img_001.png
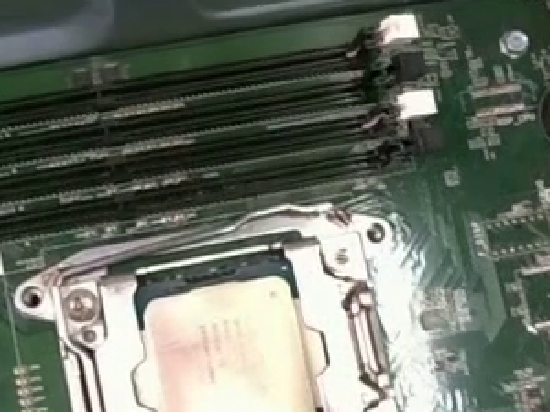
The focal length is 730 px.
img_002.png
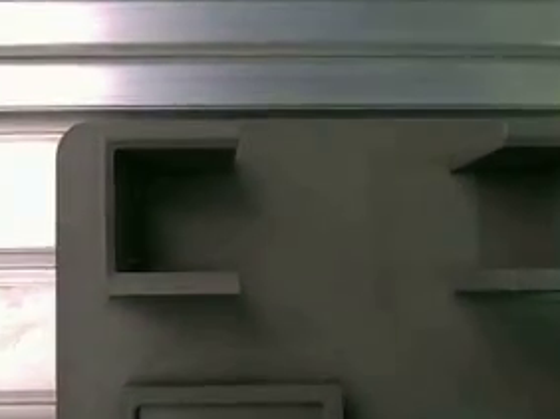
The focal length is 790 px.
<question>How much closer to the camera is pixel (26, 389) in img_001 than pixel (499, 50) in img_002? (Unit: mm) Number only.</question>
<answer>59</answer>
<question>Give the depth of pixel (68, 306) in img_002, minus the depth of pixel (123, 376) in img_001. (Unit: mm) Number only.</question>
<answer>31</answer>
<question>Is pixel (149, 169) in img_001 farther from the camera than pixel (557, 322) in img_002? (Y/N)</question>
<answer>N</answer>
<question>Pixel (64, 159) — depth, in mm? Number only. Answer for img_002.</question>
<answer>211</answer>
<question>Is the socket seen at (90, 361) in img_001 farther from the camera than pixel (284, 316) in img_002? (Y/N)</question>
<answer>N</answer>
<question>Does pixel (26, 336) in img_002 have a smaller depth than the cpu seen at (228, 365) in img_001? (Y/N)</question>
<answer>N</answer>
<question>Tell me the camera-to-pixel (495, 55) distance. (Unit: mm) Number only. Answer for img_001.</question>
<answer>224</answer>
